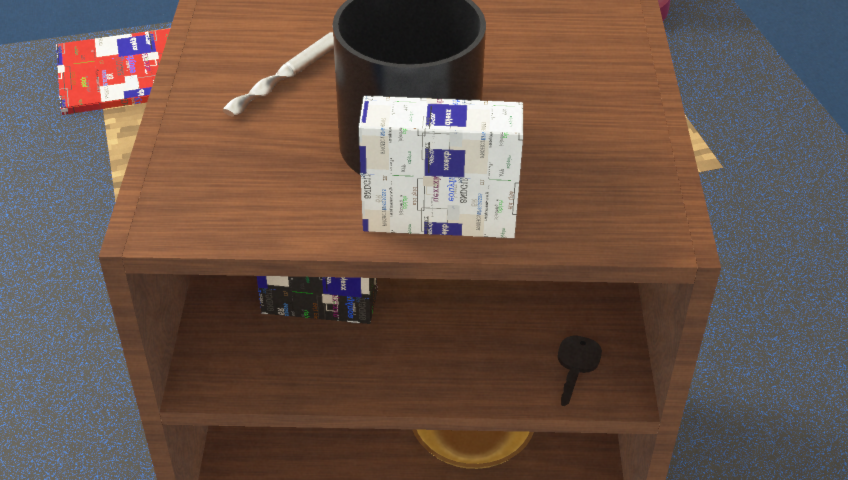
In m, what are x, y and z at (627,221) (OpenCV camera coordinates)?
(0.112, -0.010, 0.636)

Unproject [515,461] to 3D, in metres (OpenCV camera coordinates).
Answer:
(0.066, 0.161, 0.841)

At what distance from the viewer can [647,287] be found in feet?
2.47

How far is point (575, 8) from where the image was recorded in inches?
31.13

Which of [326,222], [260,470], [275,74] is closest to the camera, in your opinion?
[326,222]

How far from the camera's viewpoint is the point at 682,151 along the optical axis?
26.76 inches

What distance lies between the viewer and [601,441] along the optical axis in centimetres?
85.4

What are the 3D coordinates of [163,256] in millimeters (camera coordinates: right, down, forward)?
(-138, 9, 613)

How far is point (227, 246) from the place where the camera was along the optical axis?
2.032ft

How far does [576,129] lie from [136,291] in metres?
0.27

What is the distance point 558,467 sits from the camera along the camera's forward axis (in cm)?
83.7

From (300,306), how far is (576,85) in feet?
0.74

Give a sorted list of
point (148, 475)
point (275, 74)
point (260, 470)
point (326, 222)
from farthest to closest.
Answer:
point (148, 475) → point (260, 470) → point (275, 74) → point (326, 222)

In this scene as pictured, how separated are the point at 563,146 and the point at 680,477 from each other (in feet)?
1.44

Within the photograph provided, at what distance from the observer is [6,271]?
117.9 centimetres

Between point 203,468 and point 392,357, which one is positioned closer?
point 392,357

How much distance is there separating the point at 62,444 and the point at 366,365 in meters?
0.42

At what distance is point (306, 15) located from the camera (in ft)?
2.56

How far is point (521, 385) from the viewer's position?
2.369 feet

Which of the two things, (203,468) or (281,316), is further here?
(203,468)

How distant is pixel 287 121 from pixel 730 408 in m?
0.56

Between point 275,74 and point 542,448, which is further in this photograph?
point 542,448

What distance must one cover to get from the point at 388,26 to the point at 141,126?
16.0 centimetres
